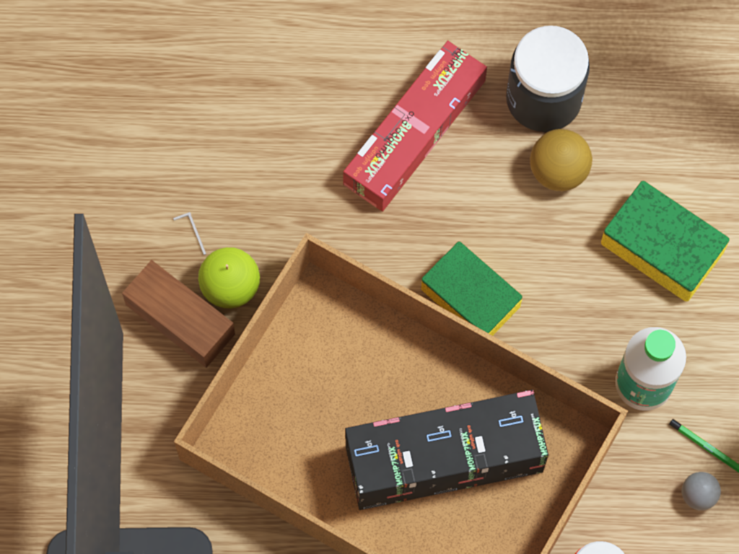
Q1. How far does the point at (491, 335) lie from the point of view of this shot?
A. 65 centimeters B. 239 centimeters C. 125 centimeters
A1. B

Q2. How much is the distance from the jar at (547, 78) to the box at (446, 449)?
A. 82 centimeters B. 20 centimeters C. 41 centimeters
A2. C

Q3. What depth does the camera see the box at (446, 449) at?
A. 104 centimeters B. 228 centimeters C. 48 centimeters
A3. B

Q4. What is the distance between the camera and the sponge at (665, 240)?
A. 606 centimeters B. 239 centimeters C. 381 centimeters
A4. B

